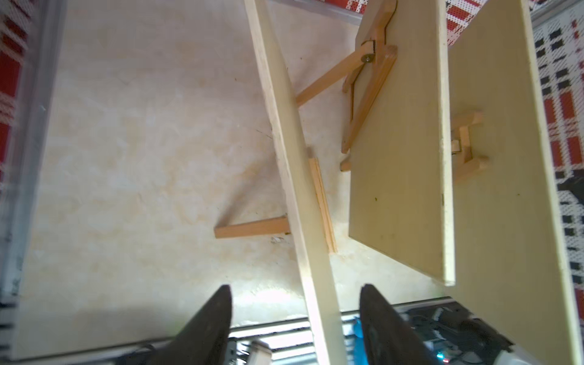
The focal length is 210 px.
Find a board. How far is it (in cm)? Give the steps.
Position in the image: (514, 282)
Endpoints: (468, 26), (519, 344)
Span in the image = sqrt((519 - 468)^2 + (344 - 26)^2) = 322 px
True span ≈ 44.1 cm
Depth = focal length * true span / span in the image = 210 * 44.1 / 322 = 28.8 cm
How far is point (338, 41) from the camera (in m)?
0.552
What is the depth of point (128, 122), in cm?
39.0
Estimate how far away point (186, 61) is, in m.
0.431
